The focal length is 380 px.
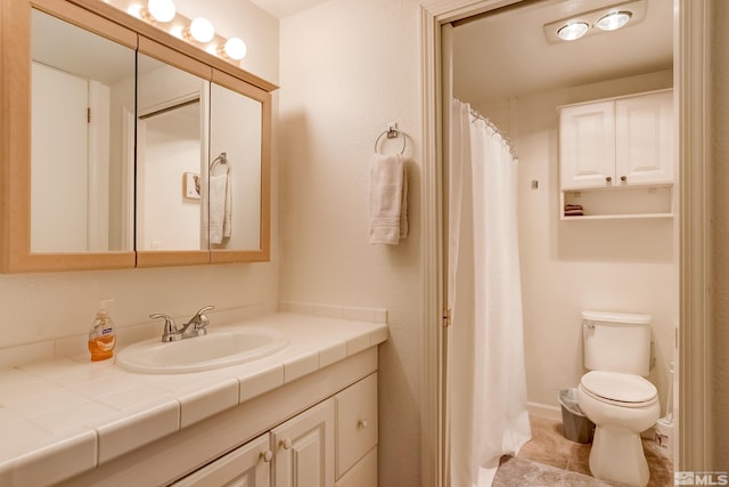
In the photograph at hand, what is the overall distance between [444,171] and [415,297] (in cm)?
52

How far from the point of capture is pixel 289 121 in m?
1.91

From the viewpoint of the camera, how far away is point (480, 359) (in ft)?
6.29

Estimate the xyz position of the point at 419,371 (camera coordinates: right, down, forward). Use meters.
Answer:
(0.22, 0.51, 1.51)

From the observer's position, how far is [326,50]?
70.5 inches

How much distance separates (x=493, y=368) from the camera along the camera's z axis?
2098mm

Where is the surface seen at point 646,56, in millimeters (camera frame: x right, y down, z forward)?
(1702, -1128, 2289)

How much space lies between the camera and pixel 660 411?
217cm

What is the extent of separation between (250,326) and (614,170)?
240 centimetres

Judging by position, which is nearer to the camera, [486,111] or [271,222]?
[271,222]

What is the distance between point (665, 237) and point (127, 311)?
2.97 m

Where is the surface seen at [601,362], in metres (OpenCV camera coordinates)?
(1.54, 0.77, 2.45)

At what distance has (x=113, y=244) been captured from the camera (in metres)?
1.22

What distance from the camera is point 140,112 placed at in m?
1.31

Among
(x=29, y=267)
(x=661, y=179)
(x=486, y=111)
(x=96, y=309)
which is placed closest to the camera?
(x=29, y=267)

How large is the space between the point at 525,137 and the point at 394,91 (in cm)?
166

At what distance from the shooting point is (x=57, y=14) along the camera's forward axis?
1.08 metres

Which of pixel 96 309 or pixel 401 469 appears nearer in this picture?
pixel 96 309

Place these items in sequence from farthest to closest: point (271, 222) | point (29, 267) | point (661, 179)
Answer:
point (661, 179)
point (271, 222)
point (29, 267)

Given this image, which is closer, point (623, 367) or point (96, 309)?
point (96, 309)

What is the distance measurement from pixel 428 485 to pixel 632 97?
2.52 meters

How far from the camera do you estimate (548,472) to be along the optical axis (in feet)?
6.82

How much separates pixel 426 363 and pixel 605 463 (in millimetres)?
1350
